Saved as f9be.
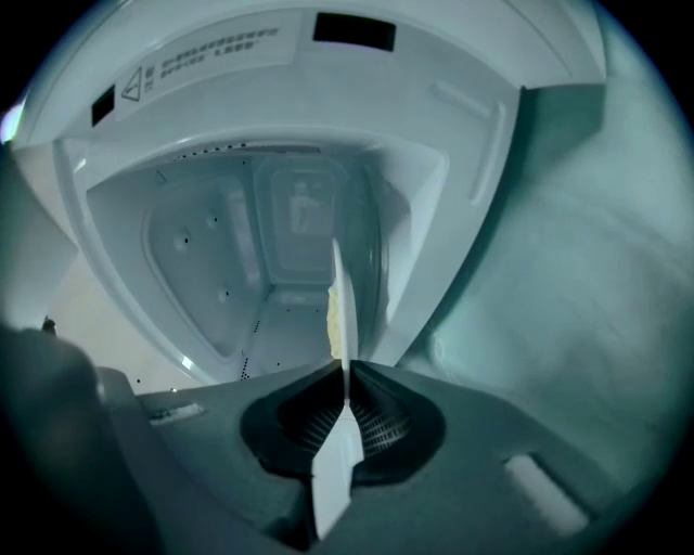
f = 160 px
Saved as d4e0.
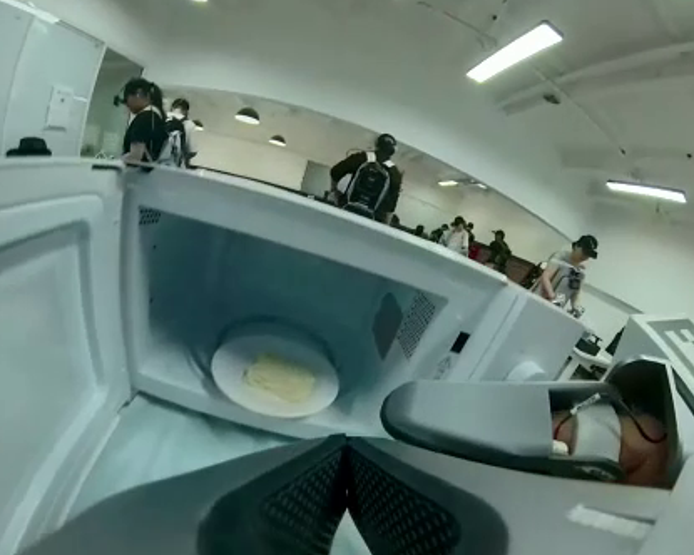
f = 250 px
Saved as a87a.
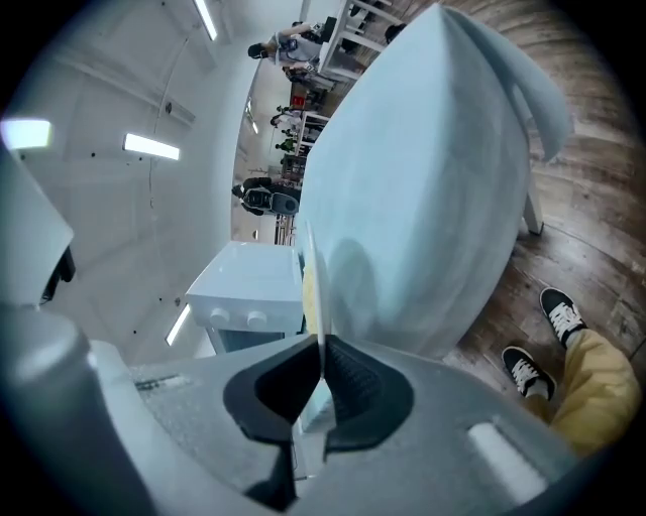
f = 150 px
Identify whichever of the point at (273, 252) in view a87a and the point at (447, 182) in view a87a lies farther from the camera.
Of the point at (273, 252) in view a87a and the point at (447, 182) in view a87a, the camera is farther from the point at (273, 252) in view a87a.
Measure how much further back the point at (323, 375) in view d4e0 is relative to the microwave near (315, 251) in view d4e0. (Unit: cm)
The distance from the camera to the point at (323, 375) in view d4e0 exceeds that to the microwave near (315, 251) in view d4e0 by 10.4 centimeters.
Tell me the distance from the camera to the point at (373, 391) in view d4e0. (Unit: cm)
Relative to the camera, the point at (373, 391) in view d4e0 sits at a depth of 29.7 centimeters.
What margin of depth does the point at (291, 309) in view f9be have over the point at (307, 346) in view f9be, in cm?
The depth of the point at (291, 309) in view f9be minus the depth of the point at (307, 346) in view f9be comes out to 6.8 centimeters.
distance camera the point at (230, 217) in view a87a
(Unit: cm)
The z-distance from the camera to the point at (230, 217) in view a87a is 327.8 centimeters.
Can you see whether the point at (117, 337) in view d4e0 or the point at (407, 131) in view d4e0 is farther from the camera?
Between the point at (117, 337) in view d4e0 and the point at (407, 131) in view d4e0, the more distant from the lens is the point at (407, 131) in view d4e0.
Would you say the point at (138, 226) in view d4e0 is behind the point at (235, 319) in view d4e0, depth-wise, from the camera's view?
no
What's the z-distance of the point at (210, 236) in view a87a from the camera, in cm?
The z-distance from the camera to the point at (210, 236) in view a87a is 328.0 centimeters.
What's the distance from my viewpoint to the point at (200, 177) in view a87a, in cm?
The z-distance from the camera to the point at (200, 177) in view a87a is 271.0 centimeters.
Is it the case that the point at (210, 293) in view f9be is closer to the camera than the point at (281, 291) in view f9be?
yes
